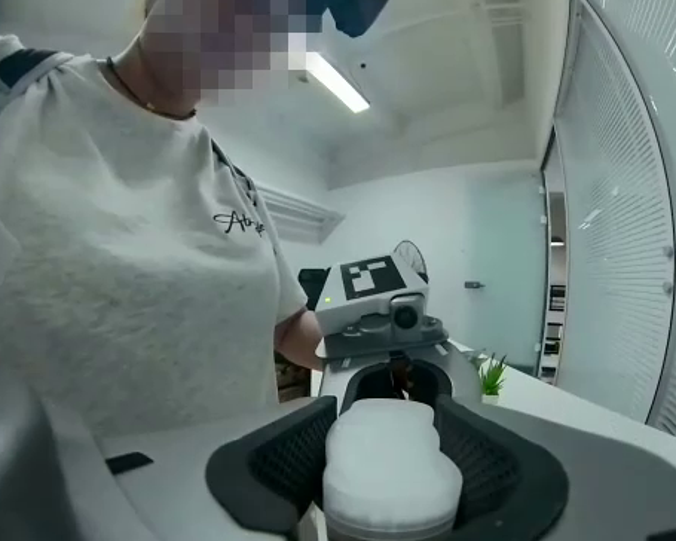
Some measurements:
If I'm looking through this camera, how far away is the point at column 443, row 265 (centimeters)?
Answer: About 243.0 centimeters.
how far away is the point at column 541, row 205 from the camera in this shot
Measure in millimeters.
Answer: 1706 millimeters.
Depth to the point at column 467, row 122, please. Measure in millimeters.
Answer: 2279 millimeters, roughly.
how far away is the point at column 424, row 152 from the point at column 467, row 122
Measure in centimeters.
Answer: Around 68.2 centimeters.
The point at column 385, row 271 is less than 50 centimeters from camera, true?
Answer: yes
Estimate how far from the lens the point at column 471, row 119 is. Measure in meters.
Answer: Maybe 2.239 meters.
